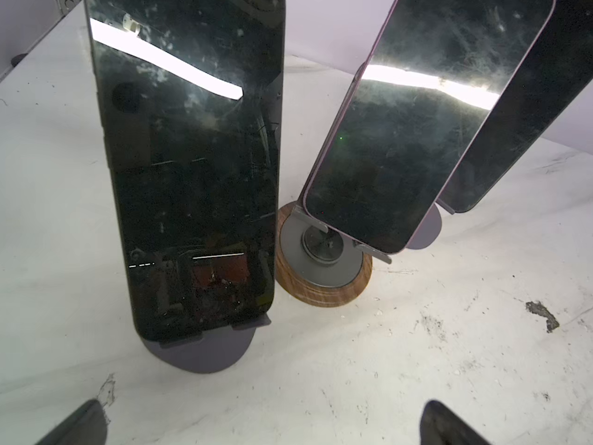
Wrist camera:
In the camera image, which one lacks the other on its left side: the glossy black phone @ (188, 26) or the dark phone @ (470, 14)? the glossy black phone
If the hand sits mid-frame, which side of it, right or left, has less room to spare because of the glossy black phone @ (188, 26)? left
